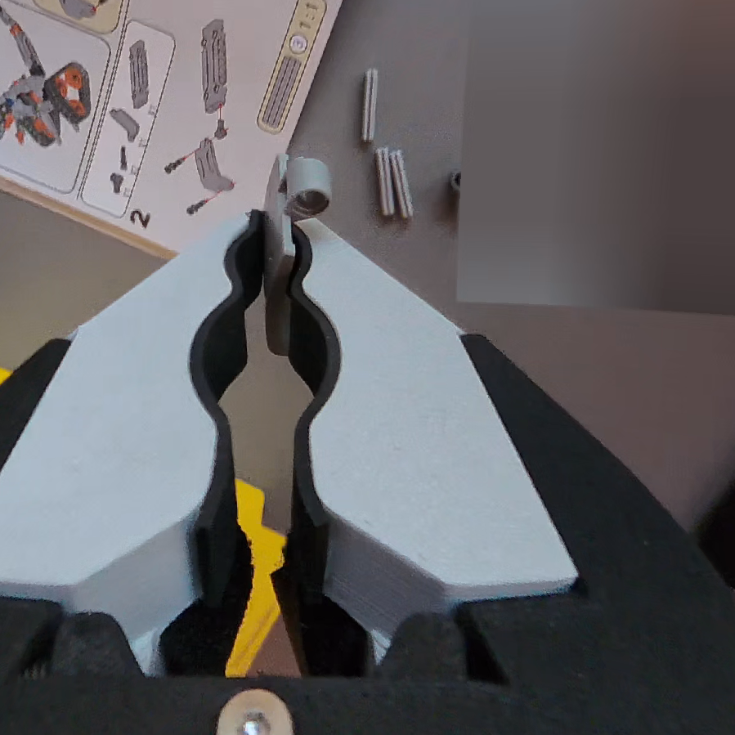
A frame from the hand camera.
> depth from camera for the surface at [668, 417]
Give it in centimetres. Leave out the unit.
26.4
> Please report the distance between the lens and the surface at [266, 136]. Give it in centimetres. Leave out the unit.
22.1
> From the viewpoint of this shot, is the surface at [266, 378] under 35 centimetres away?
Yes
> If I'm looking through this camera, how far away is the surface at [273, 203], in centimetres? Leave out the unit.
12.1
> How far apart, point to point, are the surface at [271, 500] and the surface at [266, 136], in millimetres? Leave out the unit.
150
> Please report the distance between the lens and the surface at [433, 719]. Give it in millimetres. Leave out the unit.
56
